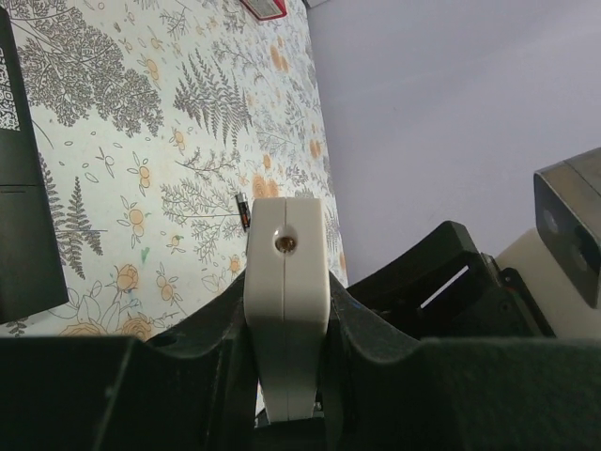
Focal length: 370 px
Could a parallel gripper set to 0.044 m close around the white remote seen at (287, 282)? Yep
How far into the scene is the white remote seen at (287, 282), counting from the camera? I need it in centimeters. Approx. 8.1 cm
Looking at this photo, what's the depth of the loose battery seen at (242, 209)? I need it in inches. Approx. 15.7 in
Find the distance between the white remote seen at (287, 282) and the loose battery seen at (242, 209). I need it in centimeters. Approx. 32.4 cm
